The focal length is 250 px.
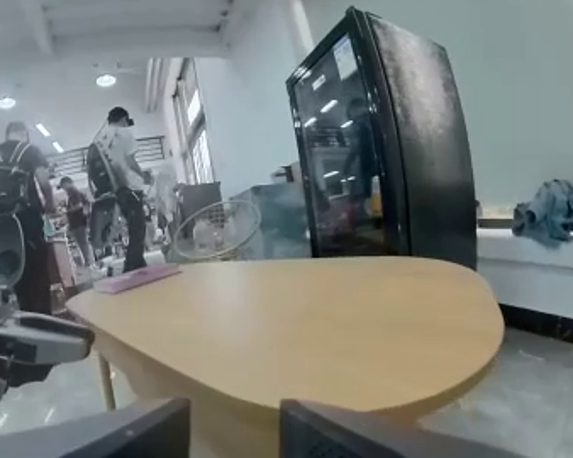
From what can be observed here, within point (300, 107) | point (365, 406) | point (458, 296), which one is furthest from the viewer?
point (300, 107)

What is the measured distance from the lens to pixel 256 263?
742 millimetres

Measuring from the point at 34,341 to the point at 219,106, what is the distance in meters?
3.773

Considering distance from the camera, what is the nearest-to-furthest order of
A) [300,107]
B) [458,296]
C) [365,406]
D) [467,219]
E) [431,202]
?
1. [365,406]
2. [458,296]
3. [431,202]
4. [467,219]
5. [300,107]

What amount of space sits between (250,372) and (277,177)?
200.5cm

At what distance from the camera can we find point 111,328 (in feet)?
1.003

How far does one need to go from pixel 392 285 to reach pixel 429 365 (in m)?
0.213

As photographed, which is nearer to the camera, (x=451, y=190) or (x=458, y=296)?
(x=458, y=296)

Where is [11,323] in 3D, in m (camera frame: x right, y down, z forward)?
(-0.286, 0.089, 0.159)

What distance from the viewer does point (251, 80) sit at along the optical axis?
255.5 cm

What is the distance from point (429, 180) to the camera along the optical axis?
640 millimetres

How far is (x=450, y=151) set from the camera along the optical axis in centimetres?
68.9

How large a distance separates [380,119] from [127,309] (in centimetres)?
68.1

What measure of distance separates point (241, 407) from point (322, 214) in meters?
0.739

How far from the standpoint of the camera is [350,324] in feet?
0.852

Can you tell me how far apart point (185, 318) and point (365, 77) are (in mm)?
653

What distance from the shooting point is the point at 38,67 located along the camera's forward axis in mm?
1711

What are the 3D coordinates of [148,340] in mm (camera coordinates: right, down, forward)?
(-164, 132, 257)

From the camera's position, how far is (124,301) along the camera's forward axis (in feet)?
1.546

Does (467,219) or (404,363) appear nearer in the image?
(404,363)

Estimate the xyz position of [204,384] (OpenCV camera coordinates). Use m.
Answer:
(-0.062, 0.122, 0.170)

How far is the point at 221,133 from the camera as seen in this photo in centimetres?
351.9

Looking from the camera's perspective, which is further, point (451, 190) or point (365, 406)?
point (451, 190)
